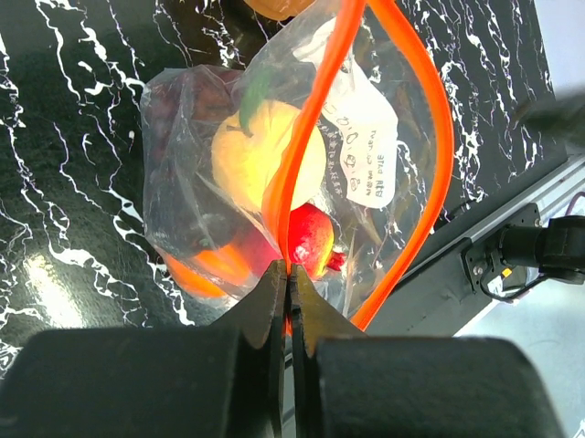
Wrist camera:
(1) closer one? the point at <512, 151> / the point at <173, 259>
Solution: point at <173, 259>
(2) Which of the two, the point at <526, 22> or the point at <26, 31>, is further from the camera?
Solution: point at <526, 22>
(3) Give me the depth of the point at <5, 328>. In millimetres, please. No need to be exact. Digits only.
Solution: 294
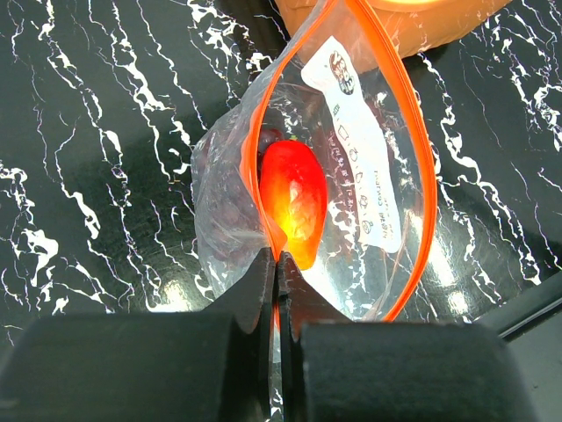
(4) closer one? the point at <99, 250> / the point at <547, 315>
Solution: point at <99, 250>
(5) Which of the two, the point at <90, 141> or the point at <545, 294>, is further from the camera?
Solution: point at <545, 294>
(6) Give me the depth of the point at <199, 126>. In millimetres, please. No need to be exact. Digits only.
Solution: 377
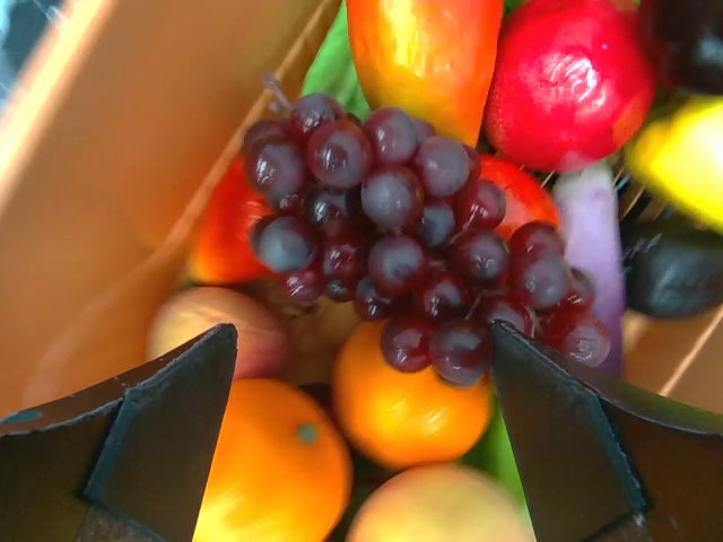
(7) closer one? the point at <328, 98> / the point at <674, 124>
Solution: point at <328, 98>
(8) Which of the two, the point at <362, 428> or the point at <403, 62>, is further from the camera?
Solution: point at <362, 428>
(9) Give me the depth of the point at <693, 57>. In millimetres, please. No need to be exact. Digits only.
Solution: 145
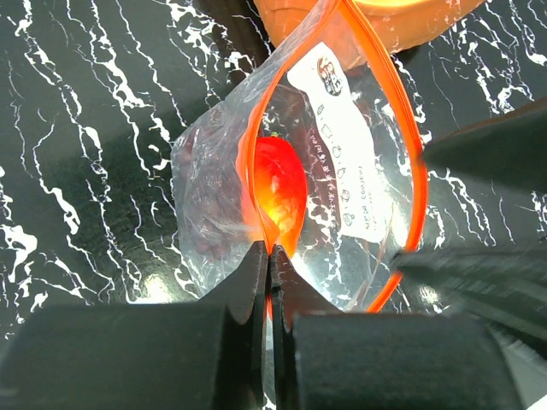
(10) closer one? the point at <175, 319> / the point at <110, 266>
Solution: point at <175, 319>
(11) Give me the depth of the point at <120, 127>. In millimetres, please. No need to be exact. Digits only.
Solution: 363
